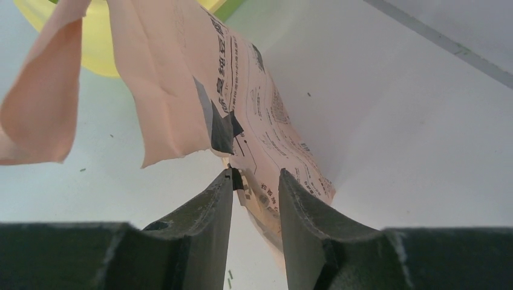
How far do the arm's fingertips sit from the thin grey strip located at (501,75) in cm? Digits only. 41.7
